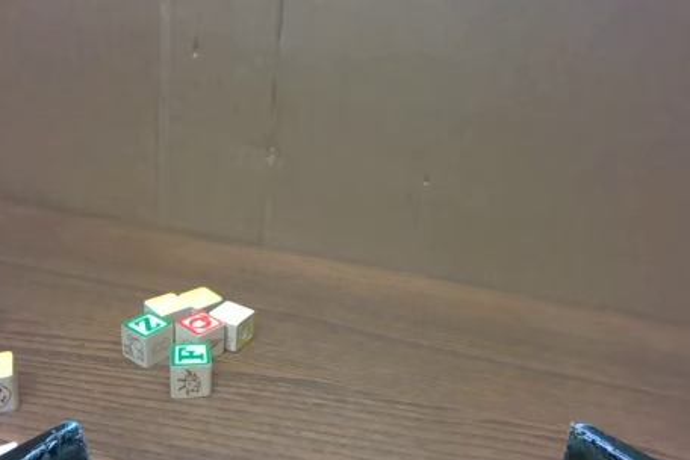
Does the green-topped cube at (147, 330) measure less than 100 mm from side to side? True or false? true
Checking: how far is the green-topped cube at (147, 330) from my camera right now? 15.8 in
